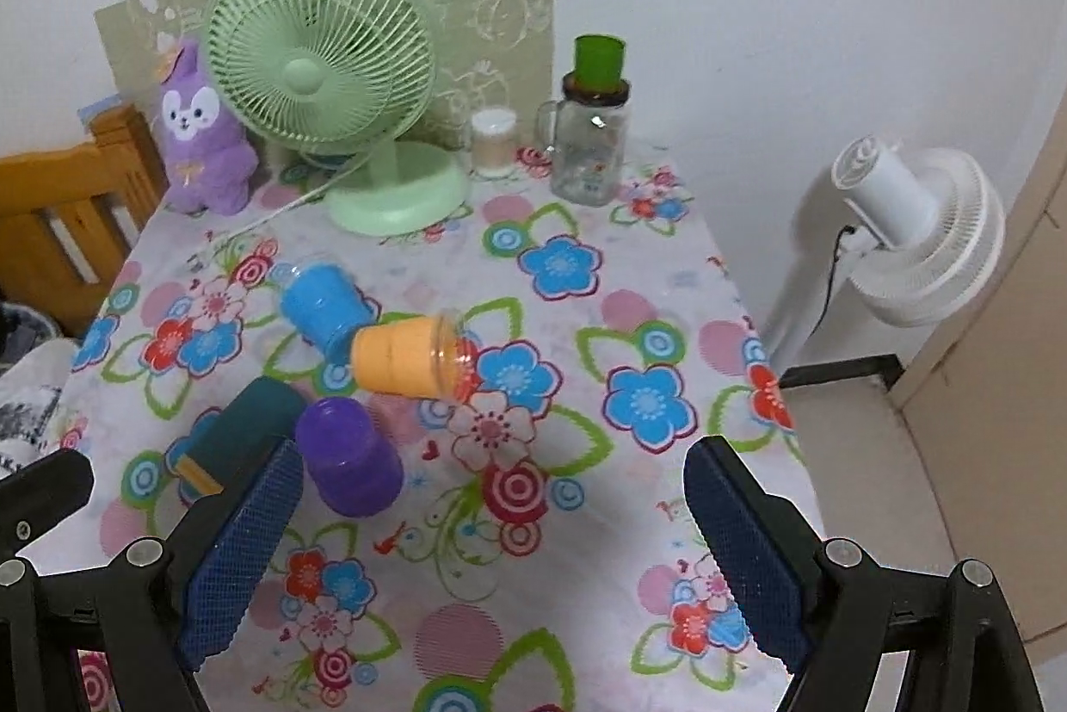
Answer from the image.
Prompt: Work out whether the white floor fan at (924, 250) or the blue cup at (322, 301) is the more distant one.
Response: the white floor fan

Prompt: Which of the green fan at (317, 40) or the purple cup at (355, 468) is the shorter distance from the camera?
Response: the purple cup

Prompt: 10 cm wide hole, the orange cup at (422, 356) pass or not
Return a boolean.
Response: true

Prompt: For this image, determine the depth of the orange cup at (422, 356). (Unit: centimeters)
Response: roughly 39.1 cm

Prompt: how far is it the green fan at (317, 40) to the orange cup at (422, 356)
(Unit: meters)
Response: roughly 0.265 m

